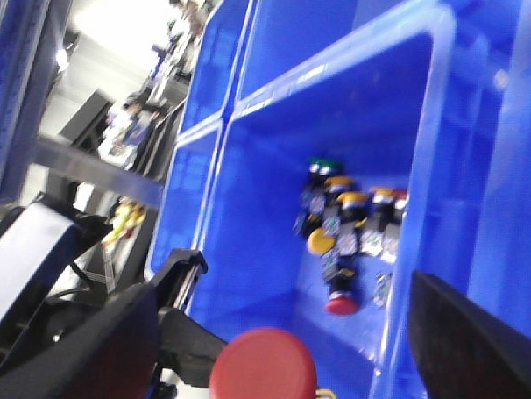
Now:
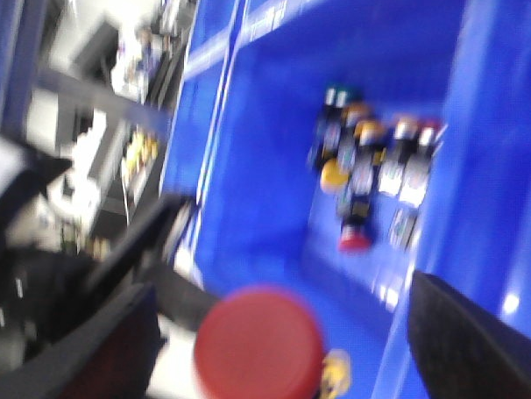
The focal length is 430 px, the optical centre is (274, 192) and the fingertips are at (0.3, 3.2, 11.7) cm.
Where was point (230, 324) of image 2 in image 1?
[239, 357]
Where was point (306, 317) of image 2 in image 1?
[302, 348]
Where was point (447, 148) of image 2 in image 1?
[412, 210]
